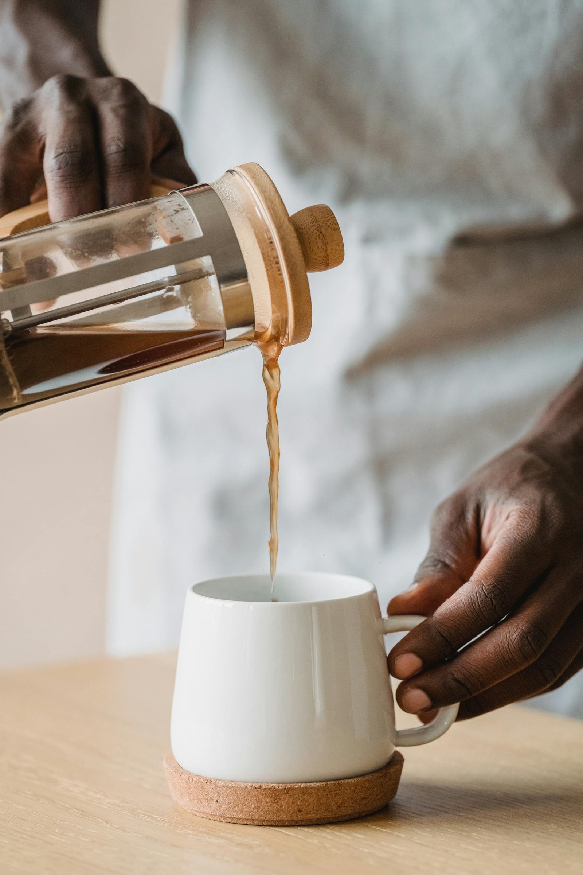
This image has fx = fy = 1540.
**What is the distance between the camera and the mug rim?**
26 inches

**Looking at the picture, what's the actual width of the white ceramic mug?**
4 inches

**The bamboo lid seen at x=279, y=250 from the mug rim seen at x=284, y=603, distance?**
6 inches

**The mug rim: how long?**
3 inches

